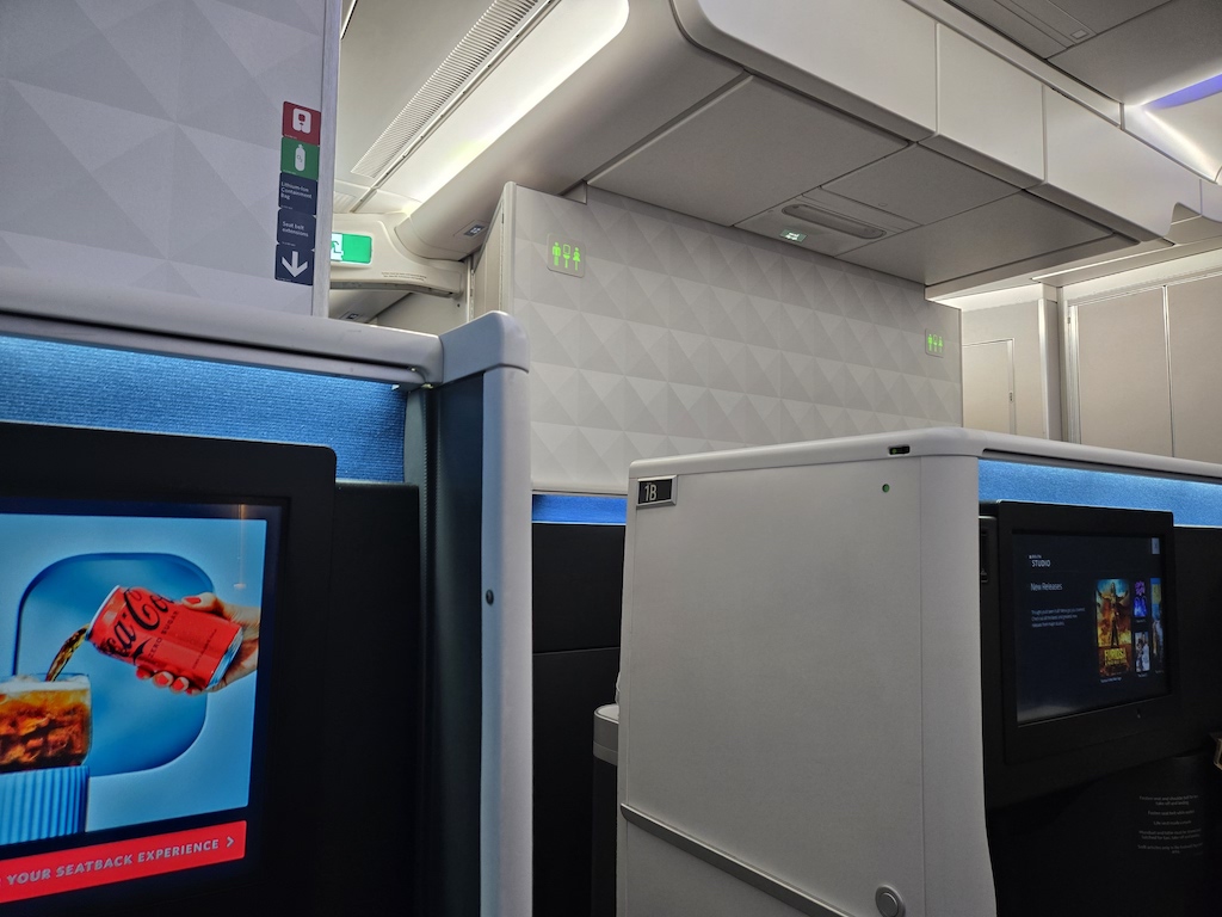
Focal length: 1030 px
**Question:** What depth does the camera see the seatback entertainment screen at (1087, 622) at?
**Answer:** 1.3 m

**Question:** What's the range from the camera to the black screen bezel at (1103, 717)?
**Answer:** 1.3 m

